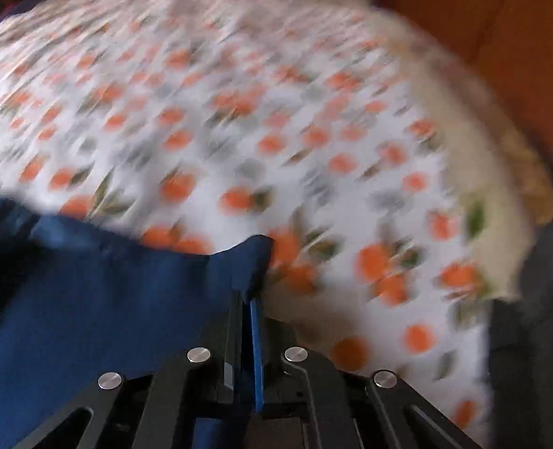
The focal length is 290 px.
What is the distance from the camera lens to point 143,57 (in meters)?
0.297

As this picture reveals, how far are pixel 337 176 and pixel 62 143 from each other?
0.238m

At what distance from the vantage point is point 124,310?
0.419ft

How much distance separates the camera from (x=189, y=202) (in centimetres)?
18.2

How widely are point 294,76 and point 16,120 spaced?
0.332m

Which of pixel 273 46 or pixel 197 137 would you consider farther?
pixel 273 46

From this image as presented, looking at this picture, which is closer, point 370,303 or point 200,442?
point 200,442

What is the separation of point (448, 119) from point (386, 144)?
0.119 m

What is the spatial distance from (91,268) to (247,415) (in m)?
0.115

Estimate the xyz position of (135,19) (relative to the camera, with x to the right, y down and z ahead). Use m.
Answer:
(-0.259, -0.400, 0.396)

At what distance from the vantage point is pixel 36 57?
0.284 meters

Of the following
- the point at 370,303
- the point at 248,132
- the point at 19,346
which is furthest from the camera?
the point at 248,132

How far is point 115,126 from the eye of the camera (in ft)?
0.695

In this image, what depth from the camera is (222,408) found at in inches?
2.46

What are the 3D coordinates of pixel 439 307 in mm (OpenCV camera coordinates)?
(113, 55, 167)

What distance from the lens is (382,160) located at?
24.2cm

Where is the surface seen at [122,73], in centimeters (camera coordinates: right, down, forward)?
(-17.6, -18.1, 26.7)

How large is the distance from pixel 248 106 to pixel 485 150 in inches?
10.85

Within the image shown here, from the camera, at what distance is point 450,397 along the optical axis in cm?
12.8

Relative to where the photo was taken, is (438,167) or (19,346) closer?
(19,346)

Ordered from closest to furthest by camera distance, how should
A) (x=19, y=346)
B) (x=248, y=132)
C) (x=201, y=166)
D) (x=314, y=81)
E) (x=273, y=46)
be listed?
(x=19, y=346) → (x=201, y=166) → (x=248, y=132) → (x=314, y=81) → (x=273, y=46)

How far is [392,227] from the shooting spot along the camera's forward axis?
0.662 ft

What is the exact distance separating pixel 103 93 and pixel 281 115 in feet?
0.626
